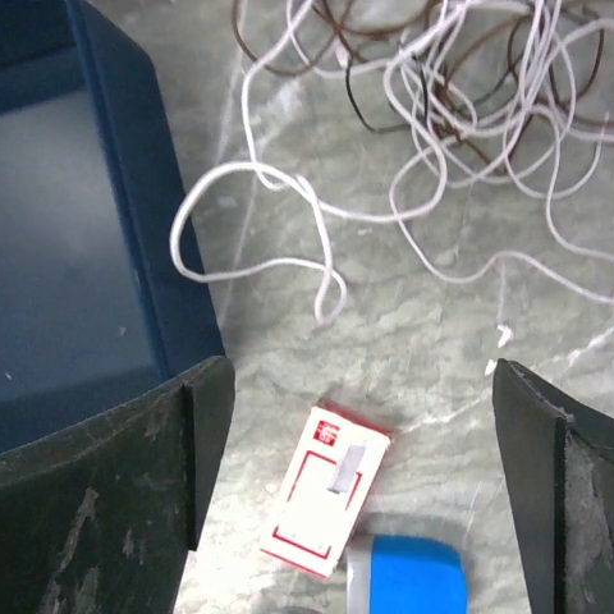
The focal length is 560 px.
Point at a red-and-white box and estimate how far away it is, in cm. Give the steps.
Pixel: (344, 441)
Opposite edges: (292, 563), (356, 413)
Apparent size = √((356 − 292)² + (563 − 413)²) = 163 px
True size ≈ 7.3 cm
Distance from the camera = focal length × true size / apparent size = 560 × 7.3 / 163 = 25.1 cm
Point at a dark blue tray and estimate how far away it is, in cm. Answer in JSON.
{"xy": [17, 310], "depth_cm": 27.0}
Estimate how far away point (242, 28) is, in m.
0.258
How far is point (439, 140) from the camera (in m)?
0.250
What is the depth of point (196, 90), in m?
0.261
